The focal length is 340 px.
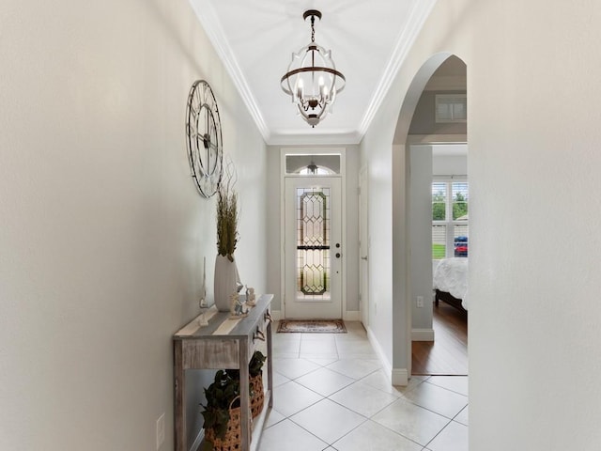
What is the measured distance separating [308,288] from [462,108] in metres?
3.04

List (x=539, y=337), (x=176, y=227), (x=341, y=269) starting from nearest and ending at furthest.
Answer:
1. (x=539, y=337)
2. (x=176, y=227)
3. (x=341, y=269)

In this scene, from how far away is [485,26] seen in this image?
4.37ft

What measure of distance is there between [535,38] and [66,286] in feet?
5.13

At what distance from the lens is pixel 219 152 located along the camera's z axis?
2.40m

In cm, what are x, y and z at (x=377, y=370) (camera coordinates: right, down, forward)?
(71, 134, 315)

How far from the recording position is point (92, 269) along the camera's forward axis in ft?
3.59

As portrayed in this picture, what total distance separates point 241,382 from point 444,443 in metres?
1.37

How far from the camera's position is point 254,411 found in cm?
223

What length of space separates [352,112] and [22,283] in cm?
362

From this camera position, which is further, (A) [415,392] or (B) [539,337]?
(A) [415,392]

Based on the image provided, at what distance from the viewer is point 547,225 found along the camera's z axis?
986mm

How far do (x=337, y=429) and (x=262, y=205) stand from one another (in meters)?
2.87

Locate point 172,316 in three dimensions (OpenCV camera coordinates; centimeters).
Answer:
(-63, 44, 168)

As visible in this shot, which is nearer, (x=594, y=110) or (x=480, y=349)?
(x=594, y=110)

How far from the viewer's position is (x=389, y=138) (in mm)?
2988

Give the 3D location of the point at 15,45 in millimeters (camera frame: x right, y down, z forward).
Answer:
(-681, -430, 816)

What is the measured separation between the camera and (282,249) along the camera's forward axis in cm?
495

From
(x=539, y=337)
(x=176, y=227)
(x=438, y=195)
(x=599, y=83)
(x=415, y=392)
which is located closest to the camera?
(x=599, y=83)

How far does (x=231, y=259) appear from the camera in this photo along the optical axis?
204cm

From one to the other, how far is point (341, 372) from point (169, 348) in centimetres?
193

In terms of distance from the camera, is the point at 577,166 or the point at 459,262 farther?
the point at 459,262

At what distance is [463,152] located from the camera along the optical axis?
6.89 m
